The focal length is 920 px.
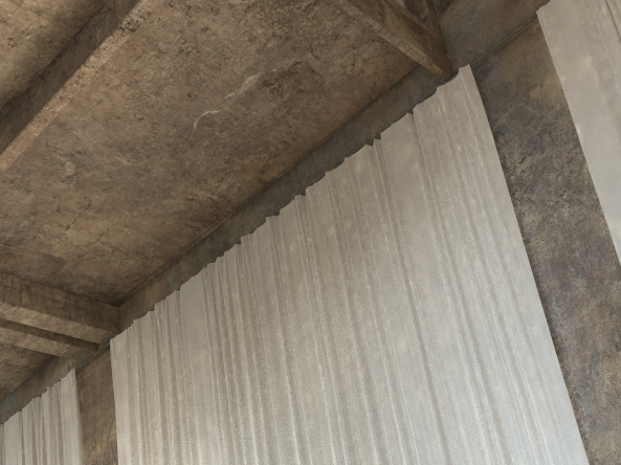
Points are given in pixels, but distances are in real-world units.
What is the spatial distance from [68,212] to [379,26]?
550cm

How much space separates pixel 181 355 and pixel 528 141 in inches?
245

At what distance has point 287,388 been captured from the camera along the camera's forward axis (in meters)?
11.9

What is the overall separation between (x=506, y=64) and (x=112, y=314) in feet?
26.4

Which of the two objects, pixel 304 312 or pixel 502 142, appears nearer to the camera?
pixel 502 142

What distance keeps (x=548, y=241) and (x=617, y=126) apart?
1.36 m

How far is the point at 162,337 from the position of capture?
14.4 meters

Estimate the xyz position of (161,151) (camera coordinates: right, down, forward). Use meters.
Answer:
(-1.98, -1.06, 12.94)

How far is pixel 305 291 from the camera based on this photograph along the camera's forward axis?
12.3 meters

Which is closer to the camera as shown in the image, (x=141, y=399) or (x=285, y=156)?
(x=285, y=156)

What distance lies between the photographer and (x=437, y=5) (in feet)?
40.6

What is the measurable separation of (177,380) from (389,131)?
4.91 metres

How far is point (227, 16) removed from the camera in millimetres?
11224

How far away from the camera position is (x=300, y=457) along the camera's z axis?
11284 millimetres

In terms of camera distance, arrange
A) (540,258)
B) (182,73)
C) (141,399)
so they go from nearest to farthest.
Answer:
(540,258) → (182,73) → (141,399)

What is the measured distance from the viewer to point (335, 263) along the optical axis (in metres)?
12.0

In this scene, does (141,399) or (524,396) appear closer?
(524,396)

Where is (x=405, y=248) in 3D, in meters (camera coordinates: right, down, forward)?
(1.14, 0.19, 11.11)

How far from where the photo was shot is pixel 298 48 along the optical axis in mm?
11764

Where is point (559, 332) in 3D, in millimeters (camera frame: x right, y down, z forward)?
(2582, 1018, 9355)

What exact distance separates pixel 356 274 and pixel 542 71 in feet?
10.7

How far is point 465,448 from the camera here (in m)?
9.55

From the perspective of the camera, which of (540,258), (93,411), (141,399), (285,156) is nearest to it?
(540,258)
